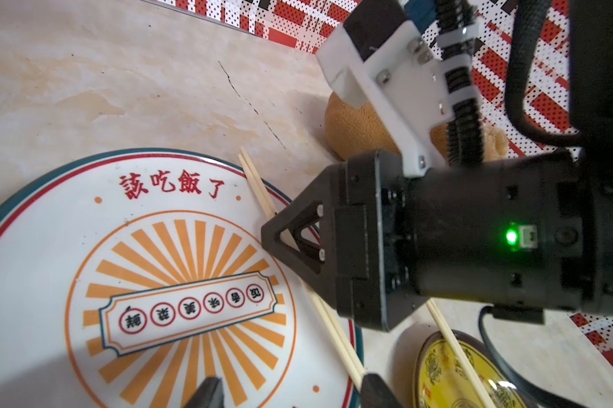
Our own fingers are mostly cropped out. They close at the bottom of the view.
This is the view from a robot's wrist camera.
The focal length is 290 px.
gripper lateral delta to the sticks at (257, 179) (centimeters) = 2.4 left
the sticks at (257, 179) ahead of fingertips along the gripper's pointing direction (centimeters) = 15.1
